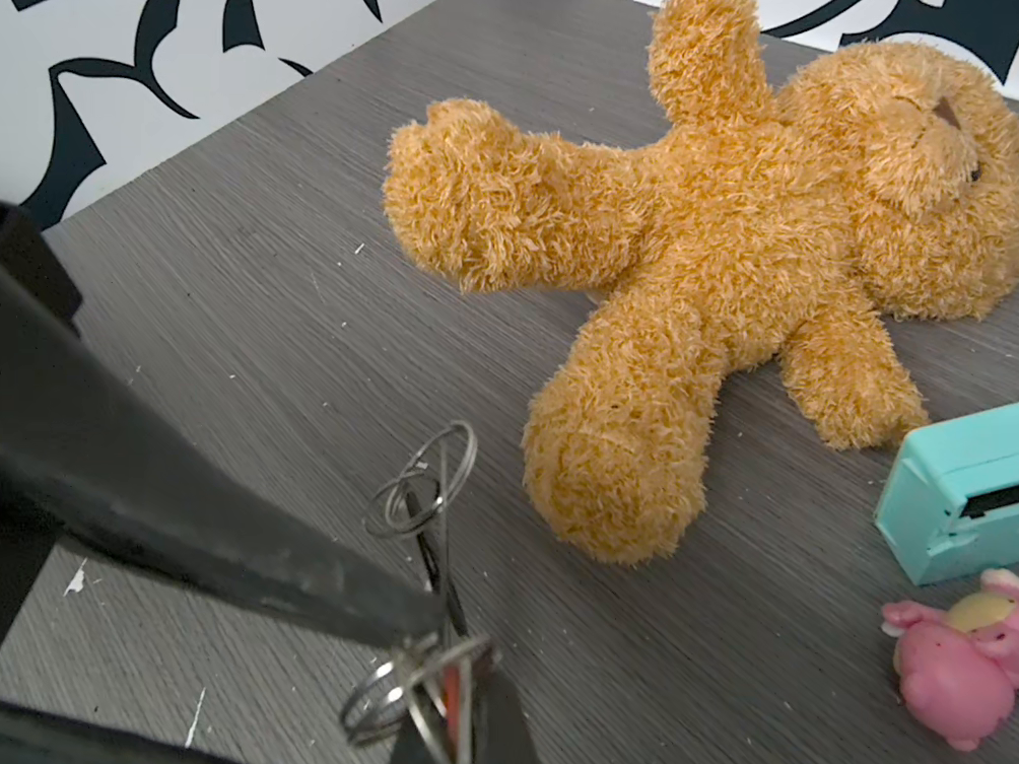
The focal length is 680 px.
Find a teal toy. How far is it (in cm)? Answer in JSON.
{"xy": [996, 483], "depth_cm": 23.3}
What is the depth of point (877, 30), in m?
0.54
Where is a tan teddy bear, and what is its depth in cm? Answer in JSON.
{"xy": [820, 204], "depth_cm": 31.9}
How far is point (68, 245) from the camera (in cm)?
54.3
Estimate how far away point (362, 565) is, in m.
0.09
